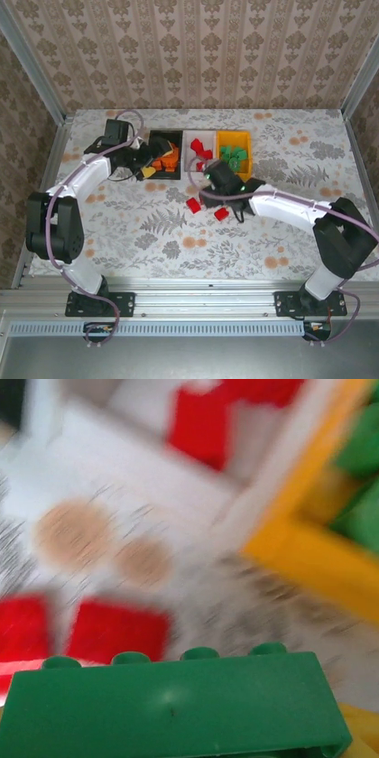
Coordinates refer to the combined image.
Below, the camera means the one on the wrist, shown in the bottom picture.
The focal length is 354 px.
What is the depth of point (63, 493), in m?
0.202
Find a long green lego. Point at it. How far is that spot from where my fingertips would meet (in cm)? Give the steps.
Where the fingertips would meet: pixel (170, 715), depth ~ 9.3 cm
Long green lego: pixel (169, 726), depth ~ 6.2 cm
Ahead = object depth - fingertip depth = 6.2 - 9.3 = -3.1 cm
Right of the fingertips ~ -0.1 cm
Down from the fingertips ~ -1.0 cm
Total distance = sqrt(ahead**2 + right**2 + down**2) = sqrt((-3.1)**2 + (-0.1)**2 + (-1.0)**2) = 3.3 cm
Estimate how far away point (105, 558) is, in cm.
19.5
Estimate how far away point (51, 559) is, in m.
0.193
